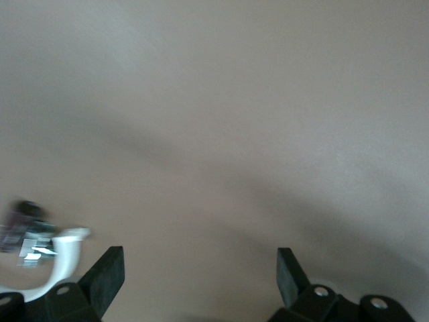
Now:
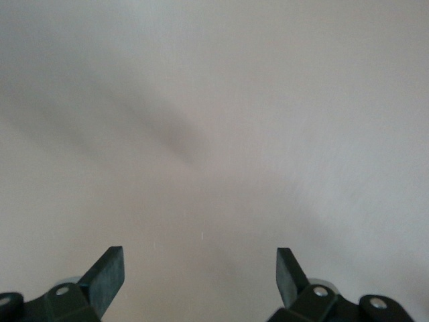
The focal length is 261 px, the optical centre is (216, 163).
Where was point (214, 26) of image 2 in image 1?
[290, 143]
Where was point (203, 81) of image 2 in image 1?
[290, 185]
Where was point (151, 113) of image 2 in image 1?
[253, 220]
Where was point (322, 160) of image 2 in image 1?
[403, 219]
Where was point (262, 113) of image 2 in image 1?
[343, 196]
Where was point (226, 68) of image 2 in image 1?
[306, 170]
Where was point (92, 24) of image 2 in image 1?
[194, 168]
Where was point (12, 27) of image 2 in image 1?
[137, 187]
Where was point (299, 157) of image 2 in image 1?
[383, 221]
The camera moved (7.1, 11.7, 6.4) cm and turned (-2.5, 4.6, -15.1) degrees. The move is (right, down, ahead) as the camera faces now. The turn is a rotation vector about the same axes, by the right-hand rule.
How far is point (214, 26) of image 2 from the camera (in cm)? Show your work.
Same point in image 1: (290, 143)
Lens distortion: small
With the camera's turn undone = (290, 143) rotated by (2.5, -4.6, 15.1) degrees = (272, 149)
Parallax in y = 149 - 26 = 123 px
Pixels from centre = 149 - 163 = -14 px
Depth = (focal length × move down - pixels from centre × move ahead) / parallax = (261 × 11.7 - (-14) × 6.4) / 123 = (3053.7 - (-89.6)) / 123 = 3143.3 / 123 = 25.6 cm
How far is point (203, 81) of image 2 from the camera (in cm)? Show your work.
Same point in image 1: (290, 185)
Lens distortion: small
With the camera's turn undone = (290, 185) rotated by (2.5, -4.6, 15.1) degrees = (261, 189)
Parallax in y = 189 - 81 = 108 px
Pixels from centre = 189 - 163 = 26 px
Depth = (focal length × move down - pixels from centre × move ahead) / parallax = (261 × 11.7 - 26 × 6.4) / 108 = (3053.7 - 166.4) / 108 = 2887.3 / 108 = 26.7 cm
